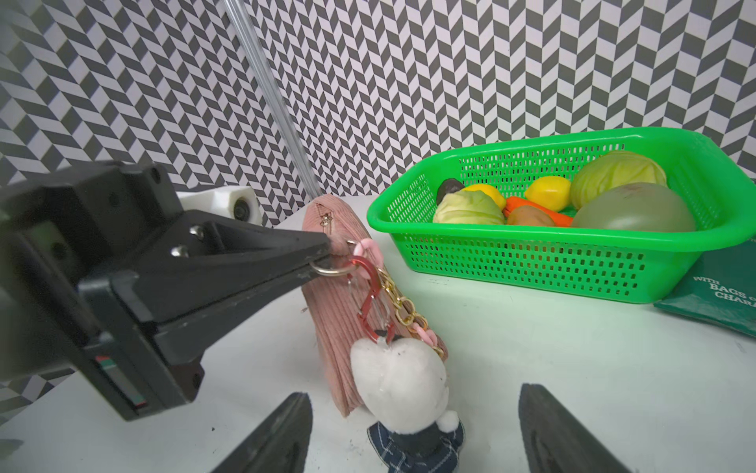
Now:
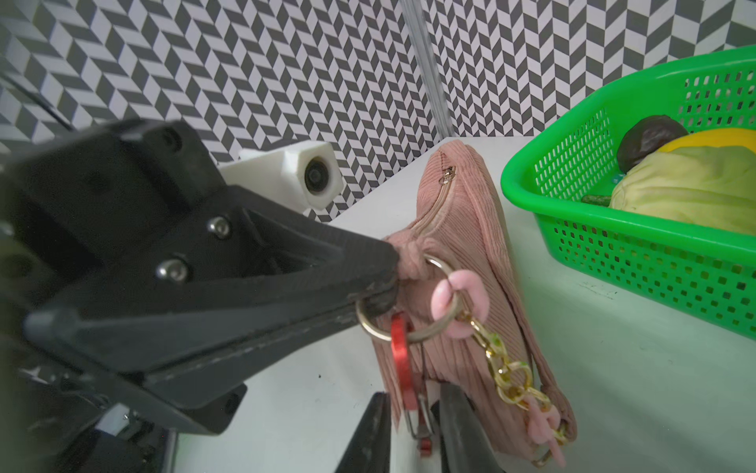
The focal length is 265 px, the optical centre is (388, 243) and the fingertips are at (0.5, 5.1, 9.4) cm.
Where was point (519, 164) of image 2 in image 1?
[378, 207]
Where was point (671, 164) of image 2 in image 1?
[453, 199]
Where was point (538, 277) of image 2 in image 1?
[404, 285]
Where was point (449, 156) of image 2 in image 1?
[325, 205]
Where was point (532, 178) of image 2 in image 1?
[388, 216]
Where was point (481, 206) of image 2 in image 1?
[358, 234]
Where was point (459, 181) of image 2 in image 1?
[337, 221]
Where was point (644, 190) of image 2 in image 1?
[445, 213]
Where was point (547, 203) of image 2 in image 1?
[398, 226]
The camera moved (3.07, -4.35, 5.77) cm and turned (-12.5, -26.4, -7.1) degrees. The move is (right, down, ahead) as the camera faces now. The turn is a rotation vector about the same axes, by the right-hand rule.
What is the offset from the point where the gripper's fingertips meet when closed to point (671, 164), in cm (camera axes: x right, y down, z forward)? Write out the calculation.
Match in image 1: (453, 199)
Lens distortion: small, but non-square pixels can throw off triangulation
Estimated depth ≈ 18.3 cm
Right of the camera ≈ 19.6 cm
Down from the camera ≈ -5.1 cm
Offset = (right, down, depth) - fingertips = (19.6, -5.1, 18.3) - (0.5, 5.1, 9.4) = (19.1, -10.2, 8.9) cm
Is that point where the fingertips would close? no
